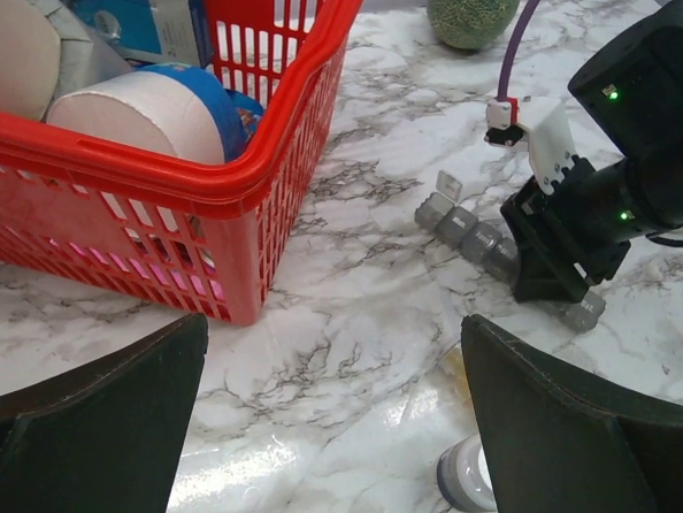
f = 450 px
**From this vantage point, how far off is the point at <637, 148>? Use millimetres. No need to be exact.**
271 mm

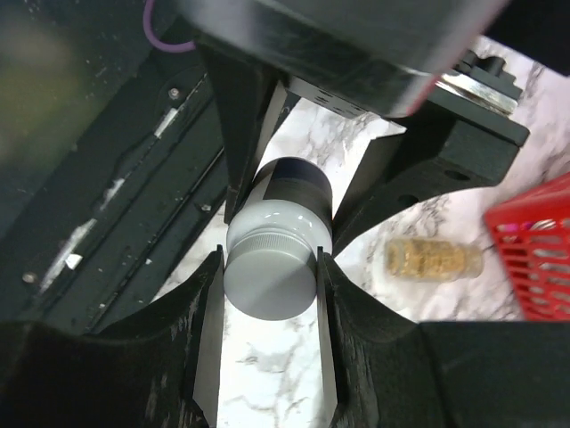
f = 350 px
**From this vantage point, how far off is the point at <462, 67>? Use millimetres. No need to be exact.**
97 mm

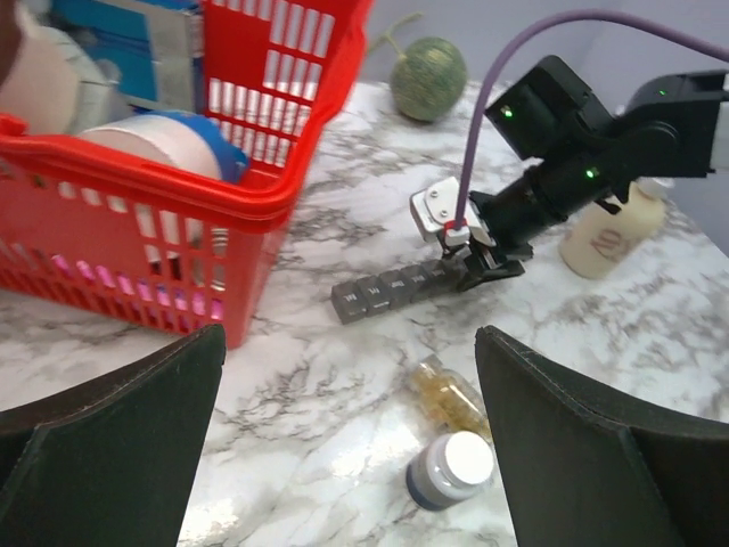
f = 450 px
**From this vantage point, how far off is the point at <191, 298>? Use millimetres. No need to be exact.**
345 mm

